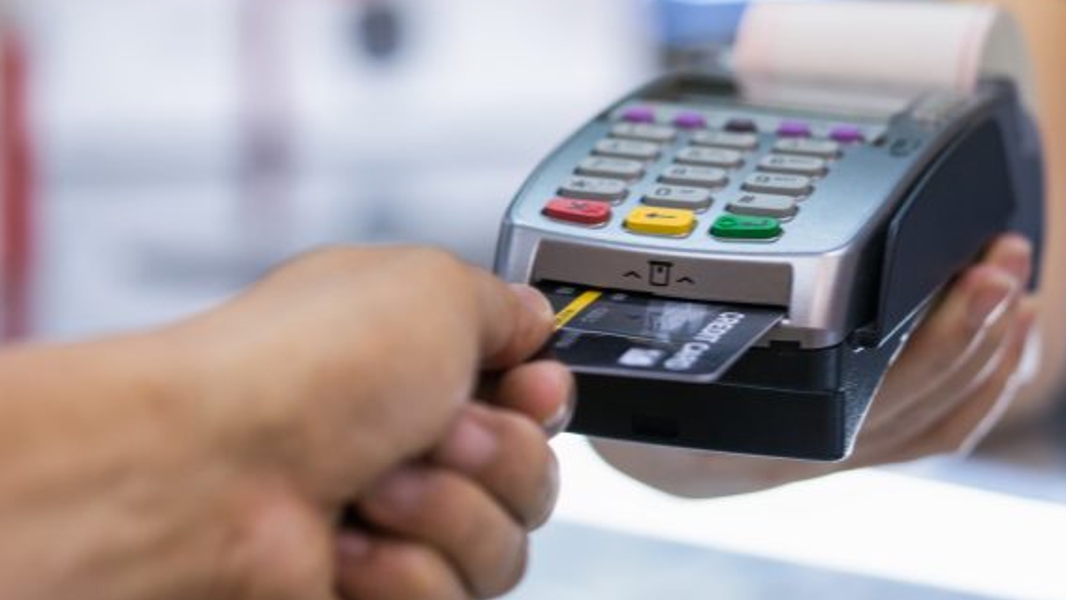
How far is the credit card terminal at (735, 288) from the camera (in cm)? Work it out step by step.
Edges: (495, 254), (1040, 254)
Real span ≈ 11.6 cm
Span in pixels = 1040 - 495 = 545 px
Focal length ≈ 3440 px
Depth = focal length * real span / span in pixels = 3440 * 11.6 / 545 = 73.2 cm
